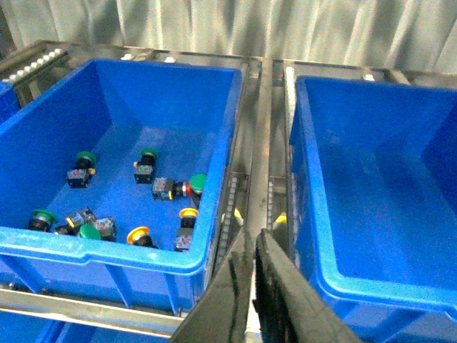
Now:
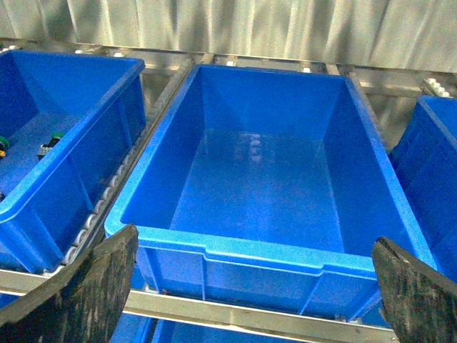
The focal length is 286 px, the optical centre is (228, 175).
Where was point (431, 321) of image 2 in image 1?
on the gripper
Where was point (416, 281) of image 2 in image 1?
on the gripper
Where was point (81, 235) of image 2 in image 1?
hidden
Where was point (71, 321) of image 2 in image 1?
on the gripper
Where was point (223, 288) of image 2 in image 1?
hidden
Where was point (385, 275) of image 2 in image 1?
on the gripper
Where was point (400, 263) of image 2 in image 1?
on the gripper
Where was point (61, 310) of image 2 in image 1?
on the gripper
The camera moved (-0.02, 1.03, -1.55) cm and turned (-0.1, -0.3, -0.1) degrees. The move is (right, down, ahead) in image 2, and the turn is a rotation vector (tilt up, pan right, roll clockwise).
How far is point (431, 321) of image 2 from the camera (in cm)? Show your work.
Match in image 1: it moves with the camera, so can't triangulate
Estimated depth ≈ 7.5 cm
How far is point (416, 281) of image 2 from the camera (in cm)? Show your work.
Match in image 1: it moves with the camera, so can't triangulate
Estimated depth ≈ 8.0 cm
